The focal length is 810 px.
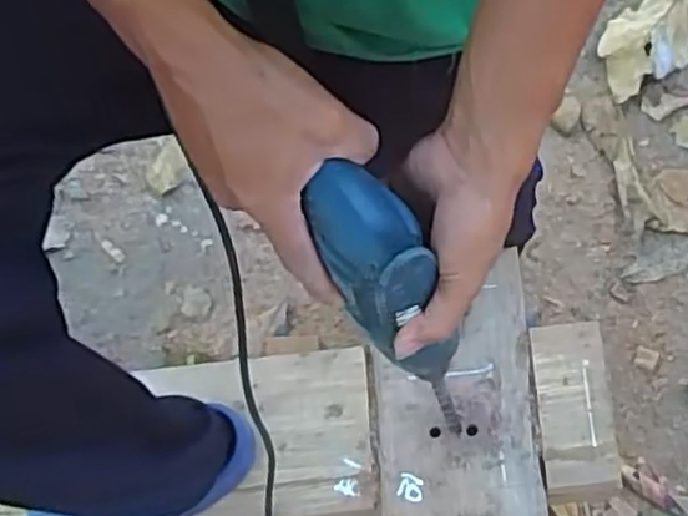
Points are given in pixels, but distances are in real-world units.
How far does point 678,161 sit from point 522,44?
97.8cm

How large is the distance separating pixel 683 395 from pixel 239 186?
34.96 inches

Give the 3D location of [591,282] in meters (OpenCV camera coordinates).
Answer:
(0.383, 0.035, 1.214)

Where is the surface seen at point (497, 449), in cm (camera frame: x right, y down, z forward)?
(15.2, 18.9, 77.6)

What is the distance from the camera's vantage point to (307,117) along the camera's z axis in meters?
0.434

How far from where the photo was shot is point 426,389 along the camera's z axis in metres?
0.816

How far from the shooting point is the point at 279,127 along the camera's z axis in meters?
0.433

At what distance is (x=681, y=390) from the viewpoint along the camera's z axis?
110.8 centimetres

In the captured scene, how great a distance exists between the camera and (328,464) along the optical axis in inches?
32.02

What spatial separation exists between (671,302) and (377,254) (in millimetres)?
864

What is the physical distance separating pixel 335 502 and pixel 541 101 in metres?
0.519

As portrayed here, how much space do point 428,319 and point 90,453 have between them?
0.988 ft

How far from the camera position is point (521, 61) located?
16.37 inches

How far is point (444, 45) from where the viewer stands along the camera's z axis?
20.60 inches

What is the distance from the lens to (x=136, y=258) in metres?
1.391

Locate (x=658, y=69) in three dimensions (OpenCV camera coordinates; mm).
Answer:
(533, -322, 1339)

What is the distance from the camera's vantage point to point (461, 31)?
508 millimetres

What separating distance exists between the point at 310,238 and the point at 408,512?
405mm
